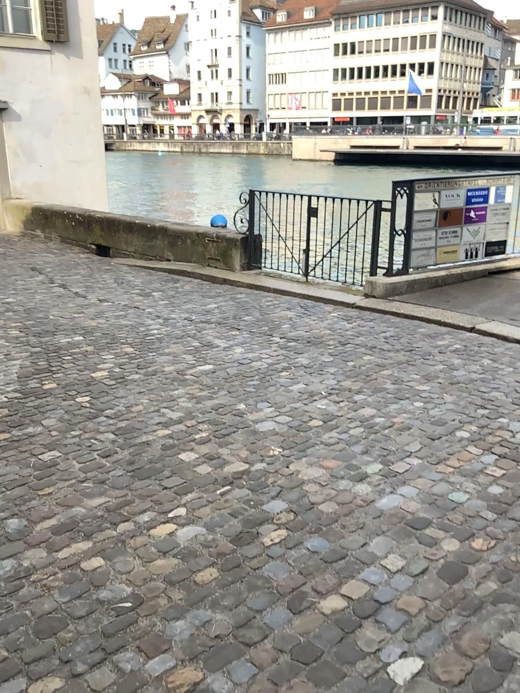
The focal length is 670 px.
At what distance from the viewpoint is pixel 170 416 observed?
12.4ft

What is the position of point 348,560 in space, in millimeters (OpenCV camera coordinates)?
(327, 789, 2449)

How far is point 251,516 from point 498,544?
97cm

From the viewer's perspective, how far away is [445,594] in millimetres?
2253

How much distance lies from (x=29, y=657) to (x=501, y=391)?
3.20 metres

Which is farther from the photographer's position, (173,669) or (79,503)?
(79,503)

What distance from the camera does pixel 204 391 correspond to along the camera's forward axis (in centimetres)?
419

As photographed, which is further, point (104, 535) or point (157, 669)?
point (104, 535)

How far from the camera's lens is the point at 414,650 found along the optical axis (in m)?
2.00

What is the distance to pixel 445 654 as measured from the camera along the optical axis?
198 cm

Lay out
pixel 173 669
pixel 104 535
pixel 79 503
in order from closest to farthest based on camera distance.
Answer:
1. pixel 173 669
2. pixel 104 535
3. pixel 79 503

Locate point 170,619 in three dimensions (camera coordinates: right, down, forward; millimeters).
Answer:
(-287, 875, 2124)

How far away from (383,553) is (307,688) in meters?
0.74

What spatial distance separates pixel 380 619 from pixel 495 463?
1.37 meters

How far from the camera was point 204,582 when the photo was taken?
232cm

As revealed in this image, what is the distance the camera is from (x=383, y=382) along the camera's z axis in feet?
14.3

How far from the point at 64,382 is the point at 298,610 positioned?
8.75 feet

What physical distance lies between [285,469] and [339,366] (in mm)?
1645

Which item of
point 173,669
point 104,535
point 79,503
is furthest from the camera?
point 79,503

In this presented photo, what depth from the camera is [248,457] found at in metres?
3.29

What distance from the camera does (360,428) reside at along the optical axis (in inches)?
143

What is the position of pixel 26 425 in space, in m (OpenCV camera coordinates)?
(-1.28, 0.43, 3.65)
